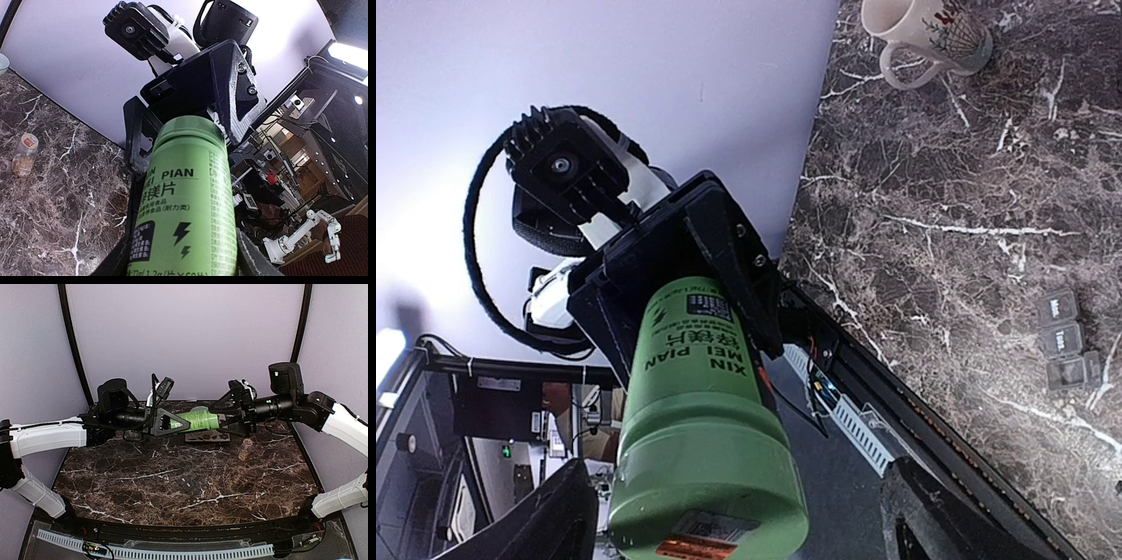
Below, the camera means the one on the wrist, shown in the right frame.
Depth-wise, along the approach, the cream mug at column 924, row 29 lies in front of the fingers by 329 mm.
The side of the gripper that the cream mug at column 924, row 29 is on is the right.
